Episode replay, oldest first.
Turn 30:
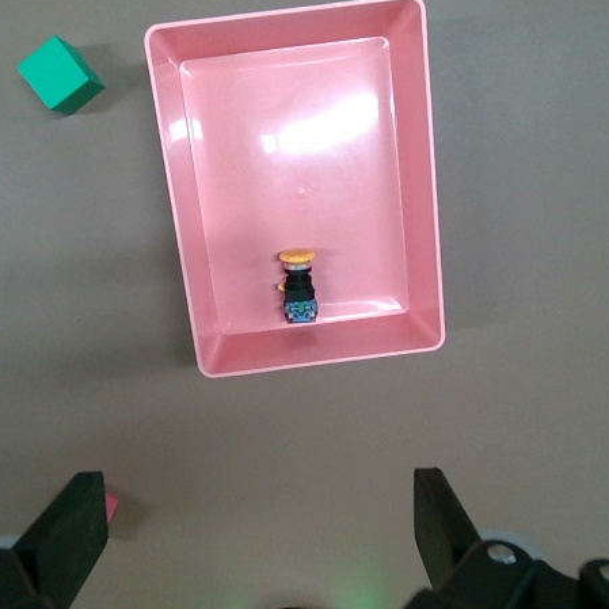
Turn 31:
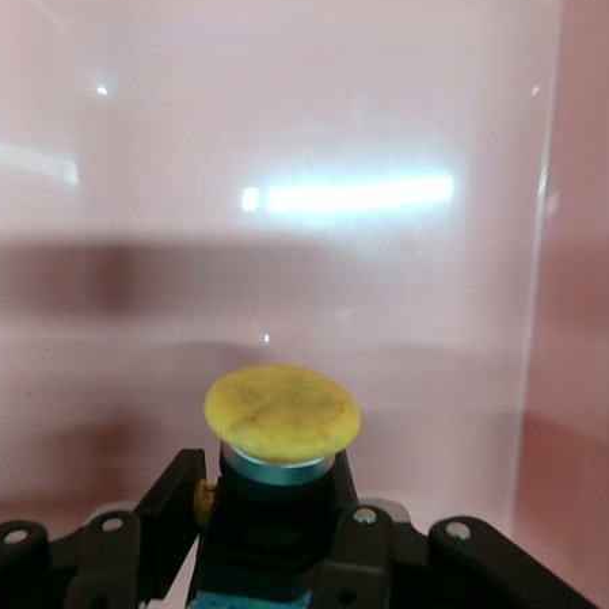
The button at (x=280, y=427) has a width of 0.038 m.
